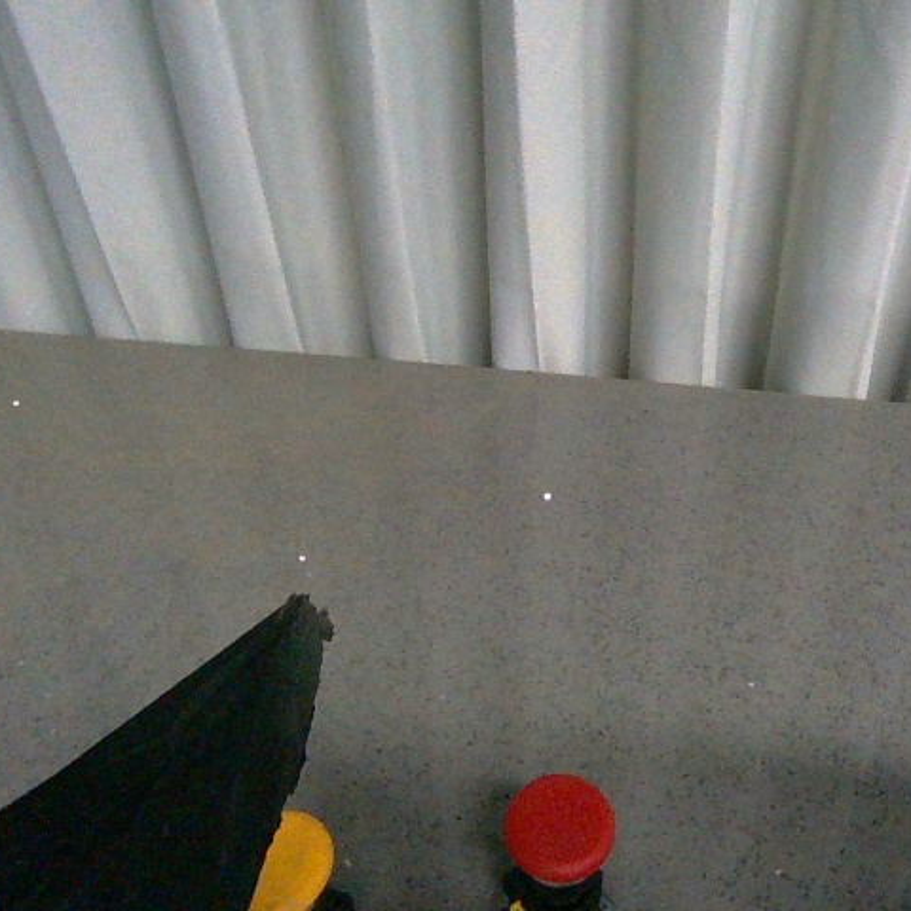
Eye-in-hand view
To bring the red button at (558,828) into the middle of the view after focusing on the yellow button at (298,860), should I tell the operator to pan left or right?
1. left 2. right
2
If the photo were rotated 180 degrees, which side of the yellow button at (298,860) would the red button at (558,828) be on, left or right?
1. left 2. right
1
